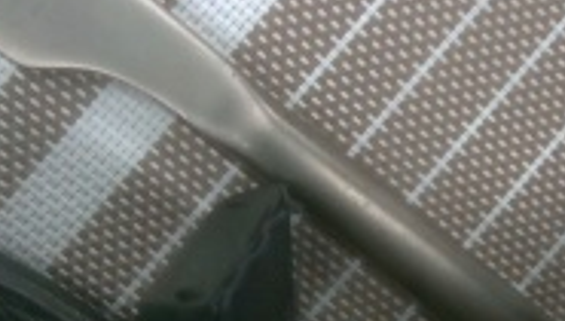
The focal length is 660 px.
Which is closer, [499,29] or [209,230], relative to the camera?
[209,230]

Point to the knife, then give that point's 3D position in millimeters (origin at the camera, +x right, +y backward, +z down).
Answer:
(62, 13), at (-32, -108, -22)

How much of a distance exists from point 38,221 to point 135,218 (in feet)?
0.048

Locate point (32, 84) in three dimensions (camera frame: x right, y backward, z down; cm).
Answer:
(-3.7, -10.9, -1.1)

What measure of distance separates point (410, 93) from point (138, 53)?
0.043m

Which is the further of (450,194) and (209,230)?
(450,194)

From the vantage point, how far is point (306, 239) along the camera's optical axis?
110 mm

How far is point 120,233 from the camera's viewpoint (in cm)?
11.1

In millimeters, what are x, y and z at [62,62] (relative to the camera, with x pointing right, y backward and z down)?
(-32, -108, -15)

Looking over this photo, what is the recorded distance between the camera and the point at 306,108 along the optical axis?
0.354 feet

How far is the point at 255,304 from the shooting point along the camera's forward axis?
0.076 m

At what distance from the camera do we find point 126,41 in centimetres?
10.7

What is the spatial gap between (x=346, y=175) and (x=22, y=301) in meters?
0.048

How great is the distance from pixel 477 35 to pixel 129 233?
0.211 ft

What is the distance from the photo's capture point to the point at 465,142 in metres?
0.107

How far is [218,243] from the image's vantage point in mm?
78

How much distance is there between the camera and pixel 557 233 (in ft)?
0.355
